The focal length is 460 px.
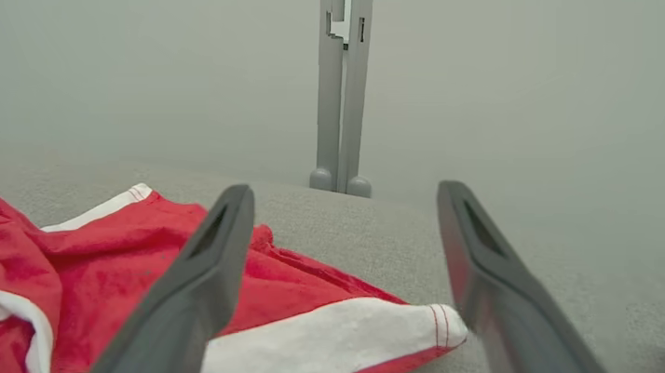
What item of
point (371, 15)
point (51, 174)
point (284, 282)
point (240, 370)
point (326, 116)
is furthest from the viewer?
point (326, 116)

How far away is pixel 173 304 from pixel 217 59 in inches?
29.49

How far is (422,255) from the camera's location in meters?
0.374

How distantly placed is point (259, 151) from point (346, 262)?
1.656 ft

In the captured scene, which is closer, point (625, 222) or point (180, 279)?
point (180, 279)

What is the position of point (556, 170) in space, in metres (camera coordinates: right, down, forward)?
(0.342, -0.025, 0.705)

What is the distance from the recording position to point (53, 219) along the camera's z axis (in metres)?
0.388

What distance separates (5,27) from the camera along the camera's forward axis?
2.752 ft

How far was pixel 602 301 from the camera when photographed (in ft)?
1.108

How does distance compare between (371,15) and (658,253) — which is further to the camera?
(371,15)

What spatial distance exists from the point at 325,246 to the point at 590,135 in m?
0.499

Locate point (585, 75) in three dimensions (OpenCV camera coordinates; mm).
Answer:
(354, -155, 636)

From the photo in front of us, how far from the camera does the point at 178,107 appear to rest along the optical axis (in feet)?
2.710

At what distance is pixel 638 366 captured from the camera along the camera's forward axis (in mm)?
285

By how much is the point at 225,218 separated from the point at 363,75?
2.113ft

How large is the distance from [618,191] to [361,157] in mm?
395

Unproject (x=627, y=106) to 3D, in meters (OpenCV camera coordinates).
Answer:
(0.416, -0.113, 0.642)

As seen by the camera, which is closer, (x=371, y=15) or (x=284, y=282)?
(x=284, y=282)

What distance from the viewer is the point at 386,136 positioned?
29.38 inches

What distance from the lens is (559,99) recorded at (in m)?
0.658

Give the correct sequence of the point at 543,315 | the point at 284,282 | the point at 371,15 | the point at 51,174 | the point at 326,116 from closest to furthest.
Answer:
the point at 543,315 < the point at 284,282 < the point at 51,174 < the point at 371,15 < the point at 326,116

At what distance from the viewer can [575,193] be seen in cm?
71.4

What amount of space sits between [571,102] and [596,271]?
365mm
